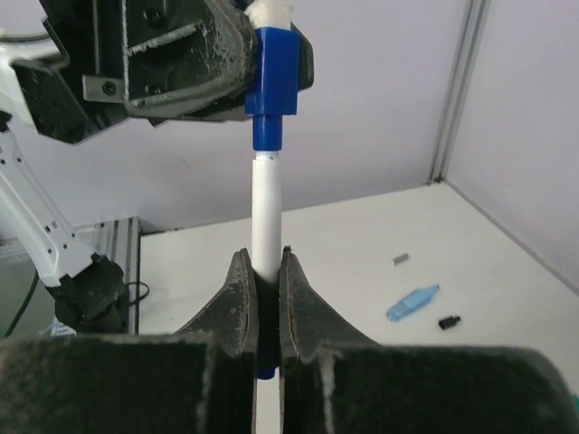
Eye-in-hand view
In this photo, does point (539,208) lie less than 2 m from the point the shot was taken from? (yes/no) yes
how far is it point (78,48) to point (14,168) About 0.268 m, straight-line.
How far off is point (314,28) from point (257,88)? Just about 0.681 m.
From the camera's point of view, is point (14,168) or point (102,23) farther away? My answer is point (14,168).
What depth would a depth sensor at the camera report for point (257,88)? It's about 0.111 m away.
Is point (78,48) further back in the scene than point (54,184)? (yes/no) no
